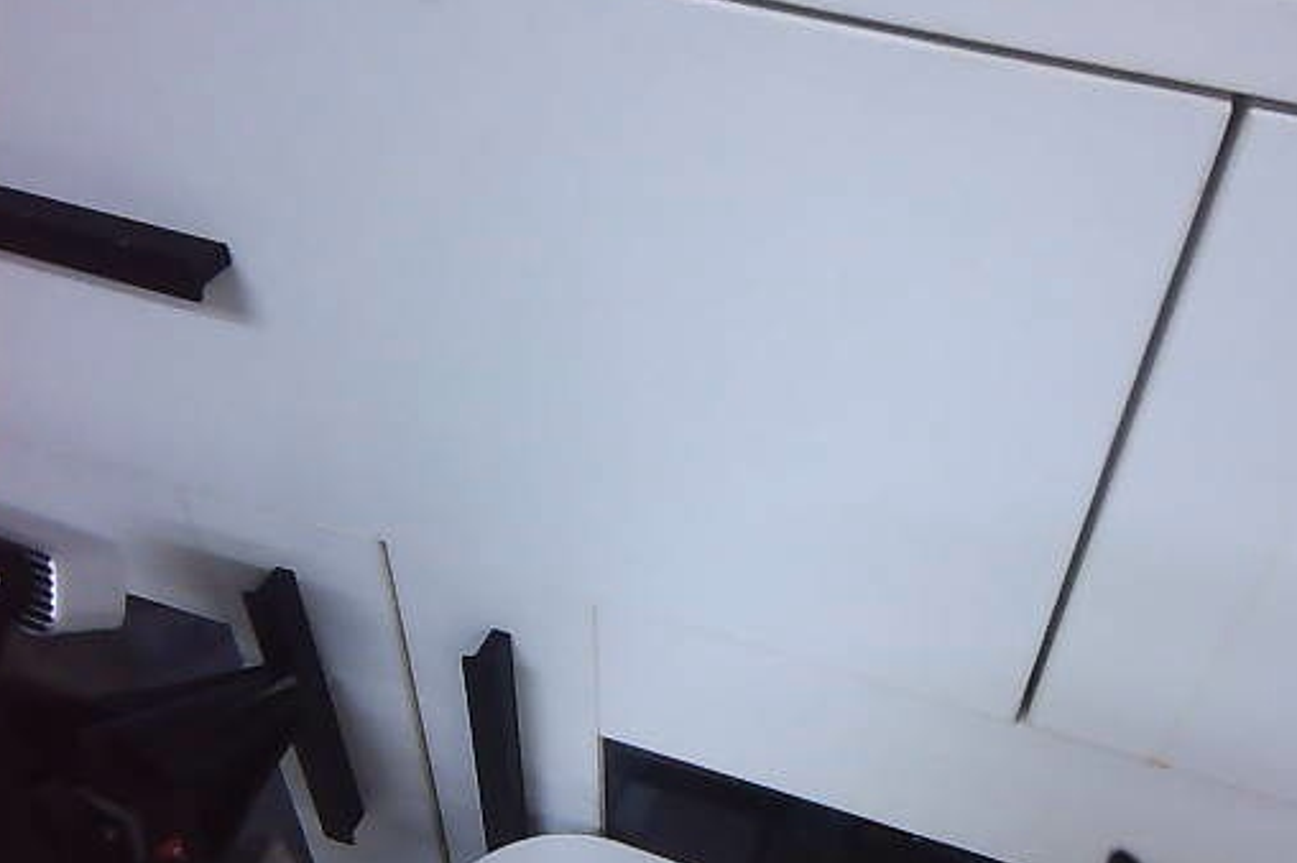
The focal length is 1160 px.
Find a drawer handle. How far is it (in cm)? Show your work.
Location: (24, 223)
Endpoints: (87, 271), (102, 212)
Size in pixels = sqrt((102 - 87)^2 + (271 - 212)^2) = 61 px
Actual size ≈ 1.5 cm
Distance from the camera = focal length * actual size / size in pixels = 1160 * 1.5 / 61 = 28.5 cm
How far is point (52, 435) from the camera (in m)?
0.368
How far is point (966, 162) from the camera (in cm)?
22.5
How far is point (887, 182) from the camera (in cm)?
23.2
